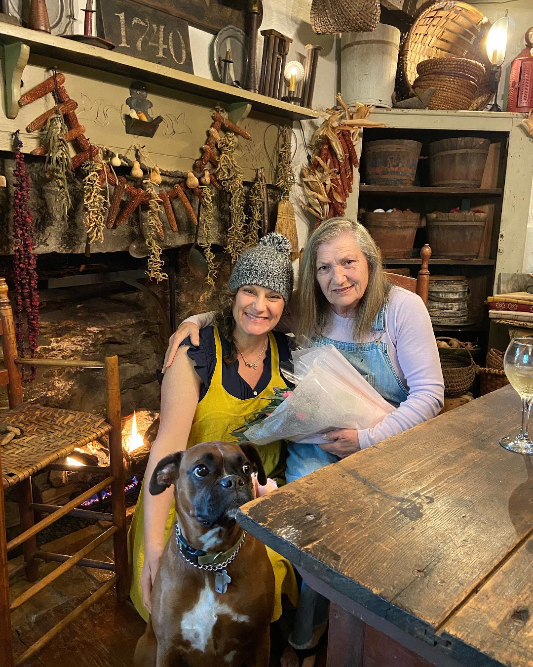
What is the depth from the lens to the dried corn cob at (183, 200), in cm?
226.2
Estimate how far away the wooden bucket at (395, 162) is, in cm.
306.4
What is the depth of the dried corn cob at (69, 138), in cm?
181.0
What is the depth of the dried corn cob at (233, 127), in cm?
241.0
